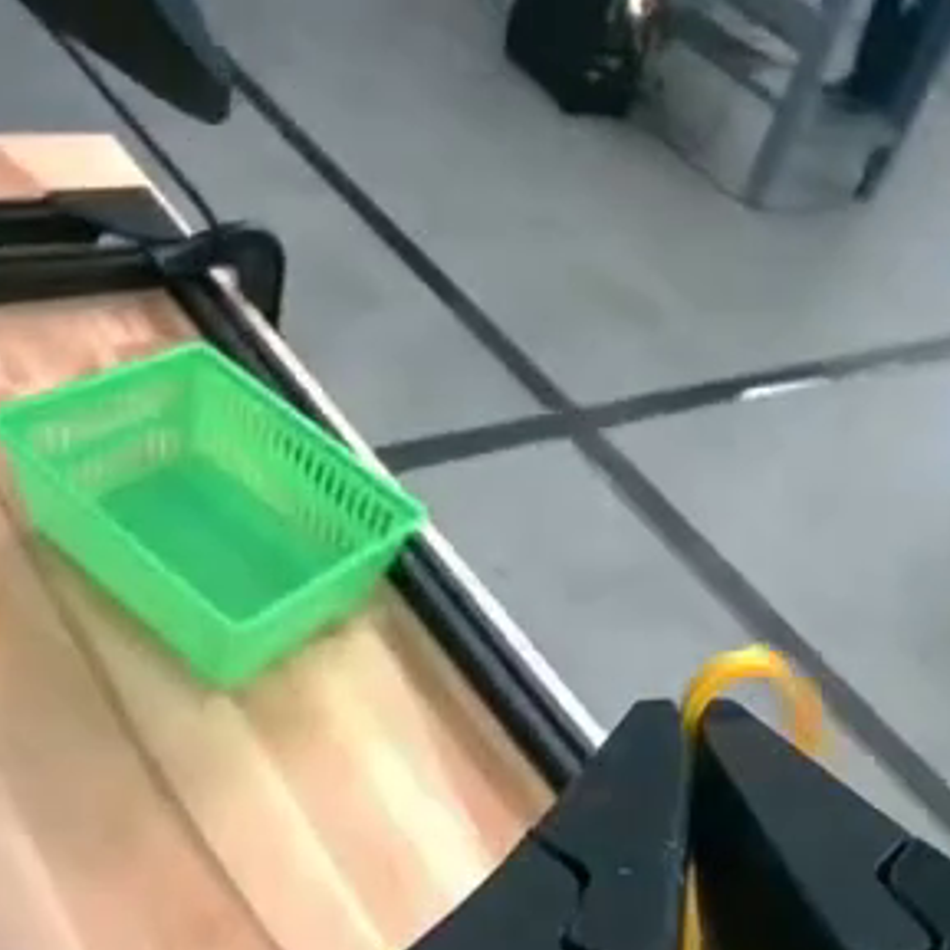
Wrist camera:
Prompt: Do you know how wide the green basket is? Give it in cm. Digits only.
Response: 15.4

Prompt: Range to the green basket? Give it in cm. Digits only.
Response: 51.2

